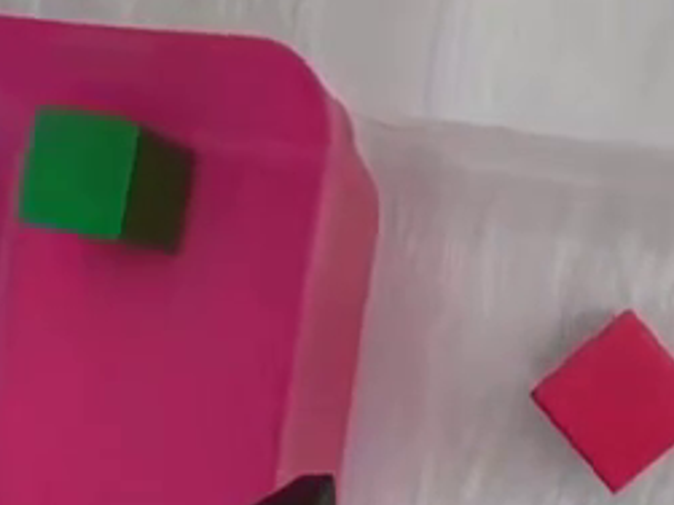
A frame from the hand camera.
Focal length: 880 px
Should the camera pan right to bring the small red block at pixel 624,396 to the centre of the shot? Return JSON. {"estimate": "yes"}
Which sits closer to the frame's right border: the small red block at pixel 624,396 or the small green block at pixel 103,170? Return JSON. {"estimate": "the small red block"}
